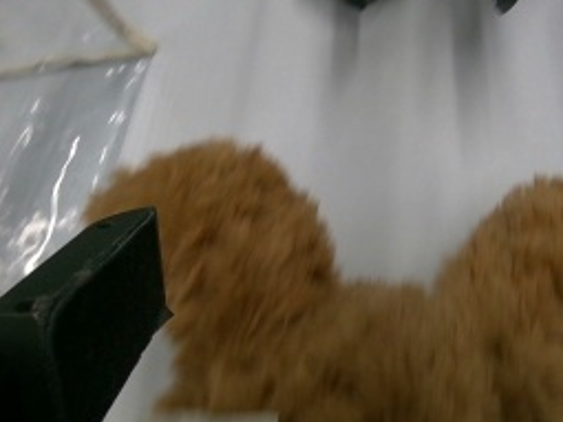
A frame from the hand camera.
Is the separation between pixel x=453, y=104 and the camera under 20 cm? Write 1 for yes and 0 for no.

0

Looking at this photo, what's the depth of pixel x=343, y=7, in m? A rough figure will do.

Pixel x=343, y=7 lies at roughly 0.34 m from the camera.

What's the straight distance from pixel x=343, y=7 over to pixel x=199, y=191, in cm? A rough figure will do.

The distance separating pixel x=343, y=7 and pixel x=199, y=191 is roughly 24 cm.

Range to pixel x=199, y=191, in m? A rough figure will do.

The camera is separated from pixel x=199, y=191 by 0.17 m.

